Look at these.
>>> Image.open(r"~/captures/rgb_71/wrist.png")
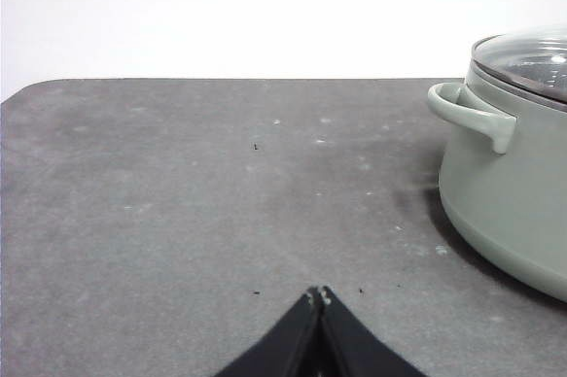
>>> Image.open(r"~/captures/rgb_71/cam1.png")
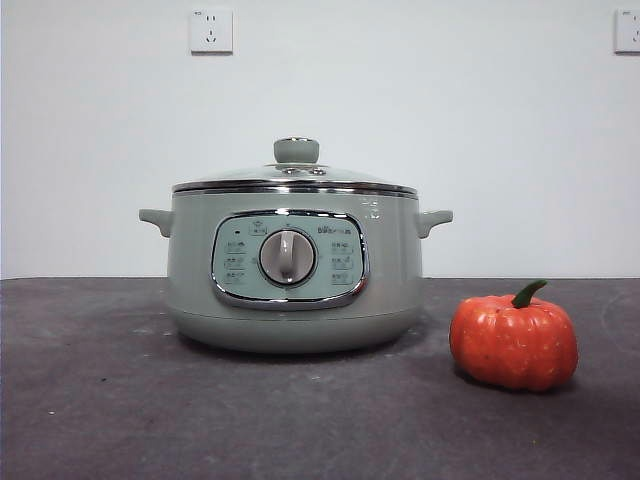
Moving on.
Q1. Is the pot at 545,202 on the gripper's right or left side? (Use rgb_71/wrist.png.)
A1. Right

